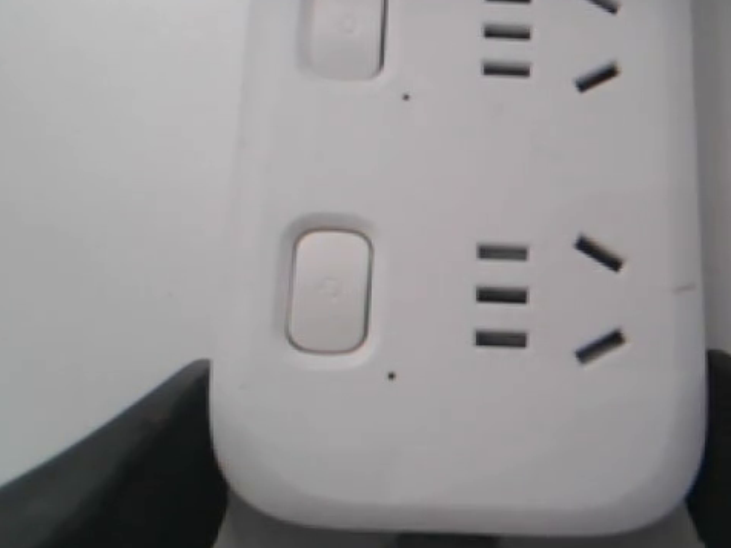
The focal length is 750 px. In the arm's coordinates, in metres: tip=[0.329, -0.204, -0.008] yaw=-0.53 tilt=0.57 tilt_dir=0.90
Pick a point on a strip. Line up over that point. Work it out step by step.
Strip: pixel (467, 211)
Spot straight below the gripper: (458, 440)
Error right in the image ~ -0.002 m
Error up in the image ~ 0.033 m
Image right, in the arm's axes = (cos(yaw), sin(yaw)) = (cos(-0.53), sin(-0.53)) = (0.863, -0.506)
Image up, in the arm's axes = (-sin(yaw), cos(yaw)) = (0.506, 0.863)
Move = error right * image right + error up * image up = -0.002 * (0.863, -0.506) + 0.033 * (0.506, 0.863) = (0.015, 0.029) m
Goal = tip + move = (0.329, -0.204) + (0.015, 0.029) = (0.344, -0.175) m
Distance to move = sqrt(0.015**2 + 0.029**2) = 0.033 m
Lined up before moving (within 0.02 m)? 0.033 >= 0.02, so no
